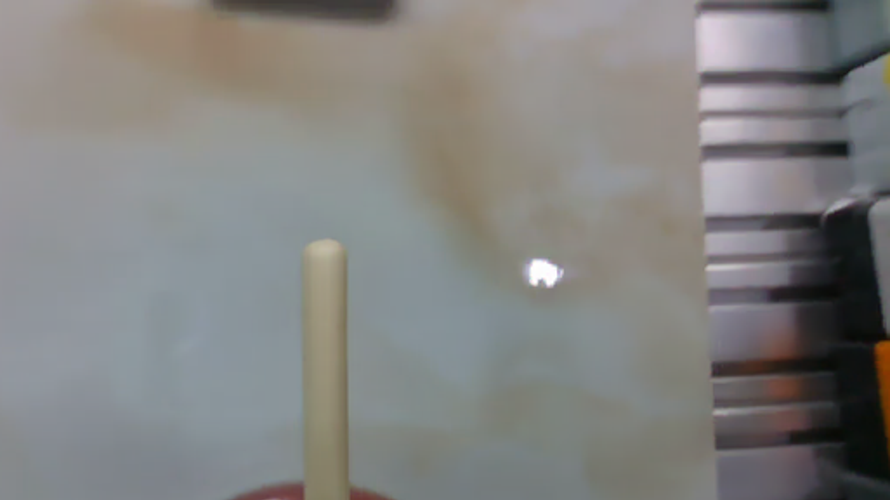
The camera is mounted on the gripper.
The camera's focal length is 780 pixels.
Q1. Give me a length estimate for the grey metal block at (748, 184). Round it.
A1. It measures roughly 9 centimeters.

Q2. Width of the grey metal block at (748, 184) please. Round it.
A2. About 3 centimeters.

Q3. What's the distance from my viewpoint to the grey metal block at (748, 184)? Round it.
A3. About 44 centimeters from the camera.

